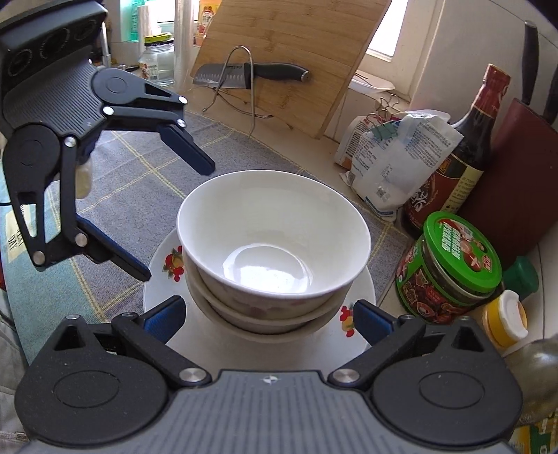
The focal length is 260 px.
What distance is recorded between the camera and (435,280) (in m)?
0.20

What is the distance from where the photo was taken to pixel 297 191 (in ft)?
0.55

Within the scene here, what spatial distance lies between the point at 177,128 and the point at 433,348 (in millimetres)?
214

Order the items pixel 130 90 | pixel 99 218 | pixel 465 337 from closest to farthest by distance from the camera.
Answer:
pixel 465 337 < pixel 130 90 < pixel 99 218

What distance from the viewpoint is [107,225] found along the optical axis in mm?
266

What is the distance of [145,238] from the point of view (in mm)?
262

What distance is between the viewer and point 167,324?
109 millimetres

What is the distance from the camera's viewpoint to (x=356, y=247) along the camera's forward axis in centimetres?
13.6

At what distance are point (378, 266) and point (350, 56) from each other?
272 mm

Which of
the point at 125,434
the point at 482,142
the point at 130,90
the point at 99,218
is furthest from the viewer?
the point at 99,218

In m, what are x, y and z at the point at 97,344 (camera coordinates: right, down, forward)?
(-0.053, 0.032, 0.062)

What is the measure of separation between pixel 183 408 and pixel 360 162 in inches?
13.43

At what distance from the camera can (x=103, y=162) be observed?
34.1 cm

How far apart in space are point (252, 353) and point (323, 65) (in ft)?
1.17

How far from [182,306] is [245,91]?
388 mm

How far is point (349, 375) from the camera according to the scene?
5.6cm

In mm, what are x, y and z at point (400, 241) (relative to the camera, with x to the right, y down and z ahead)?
(165, 2, 298)

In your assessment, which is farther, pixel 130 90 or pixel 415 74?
pixel 415 74

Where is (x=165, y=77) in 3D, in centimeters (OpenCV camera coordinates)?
(-27.6, -43.1, 55.1)

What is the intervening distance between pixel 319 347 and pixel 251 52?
17.46 inches

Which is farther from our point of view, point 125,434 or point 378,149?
point 378,149

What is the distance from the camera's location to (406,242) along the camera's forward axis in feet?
0.97

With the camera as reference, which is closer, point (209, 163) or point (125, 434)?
point (125, 434)
